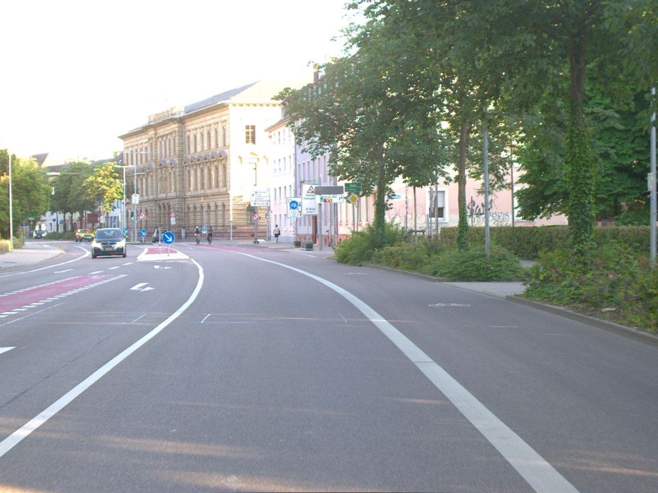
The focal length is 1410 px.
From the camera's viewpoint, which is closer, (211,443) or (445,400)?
(211,443)

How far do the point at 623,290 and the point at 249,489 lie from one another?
56.7 ft

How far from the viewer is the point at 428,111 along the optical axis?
40779mm

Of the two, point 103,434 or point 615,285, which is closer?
point 103,434

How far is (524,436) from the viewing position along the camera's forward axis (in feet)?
34.0

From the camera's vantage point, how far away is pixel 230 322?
866 inches

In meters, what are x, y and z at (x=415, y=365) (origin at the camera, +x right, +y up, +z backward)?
(0.95, -1.31, -15.55)

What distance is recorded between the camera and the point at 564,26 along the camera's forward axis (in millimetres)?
27273

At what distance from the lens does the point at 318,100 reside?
57081 mm

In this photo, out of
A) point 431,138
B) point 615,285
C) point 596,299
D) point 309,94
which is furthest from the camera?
point 309,94

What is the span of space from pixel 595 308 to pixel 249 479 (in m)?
16.2

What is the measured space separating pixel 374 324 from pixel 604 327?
3464 mm

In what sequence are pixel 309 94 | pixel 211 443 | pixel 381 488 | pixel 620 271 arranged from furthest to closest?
pixel 309 94, pixel 620 271, pixel 211 443, pixel 381 488

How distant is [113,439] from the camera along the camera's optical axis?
1000cm

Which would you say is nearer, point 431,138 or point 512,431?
point 512,431

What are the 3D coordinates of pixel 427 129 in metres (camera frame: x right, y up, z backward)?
(3.00, 3.54, -42.78)

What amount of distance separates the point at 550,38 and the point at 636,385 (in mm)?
12394

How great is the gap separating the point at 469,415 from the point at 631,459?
84.0 inches

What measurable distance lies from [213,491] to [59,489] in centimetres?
89

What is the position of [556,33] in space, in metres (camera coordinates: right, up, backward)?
(4.10, 3.81, -25.43)

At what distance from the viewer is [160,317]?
2311cm

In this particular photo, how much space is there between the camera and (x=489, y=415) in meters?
11.5

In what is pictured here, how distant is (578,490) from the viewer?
831cm
